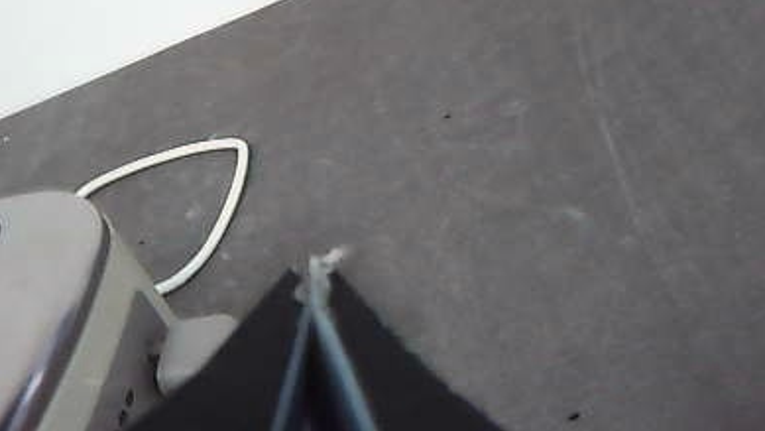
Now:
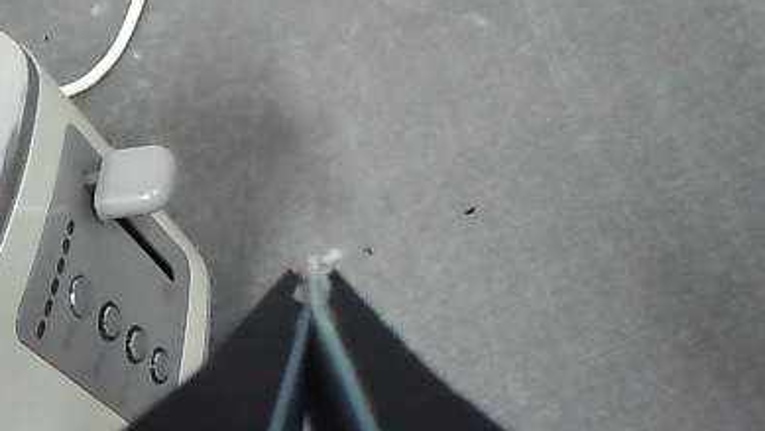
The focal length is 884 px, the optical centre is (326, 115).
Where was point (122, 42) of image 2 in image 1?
[213, 243]
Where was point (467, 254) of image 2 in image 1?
out of view
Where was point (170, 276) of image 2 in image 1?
out of view
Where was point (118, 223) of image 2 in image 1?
hidden
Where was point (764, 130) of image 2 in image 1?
out of view
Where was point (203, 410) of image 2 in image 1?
on the gripper
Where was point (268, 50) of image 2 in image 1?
[356, 248]
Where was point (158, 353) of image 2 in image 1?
out of view
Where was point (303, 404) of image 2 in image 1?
on the gripper
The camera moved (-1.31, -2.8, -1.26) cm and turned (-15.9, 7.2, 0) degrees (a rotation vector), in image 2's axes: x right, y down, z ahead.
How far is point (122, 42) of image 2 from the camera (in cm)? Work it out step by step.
In image 1: (213, 243)
Lens distortion: small
Corrected for the turn = (213, 243) rotated by (15.9, -7.2, 0) degrees = (97, -4)
Disparity in y = -4 - 42 = -46 px
Pixels from centre = -4 - 115 = -119 px
Depth = (focal length * move down - pixels from centre * move ahead) / disparity = (884 * (-2.8) - (-119) * (-1.26)) / (-46) = (-2475.2 - 149.94) / (-46) = -2625.14 / (-46) = 57.1 cm
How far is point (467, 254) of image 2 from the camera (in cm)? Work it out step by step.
In image 1: out of view, so can't triangulate
Estimated depth: about 40.9 cm
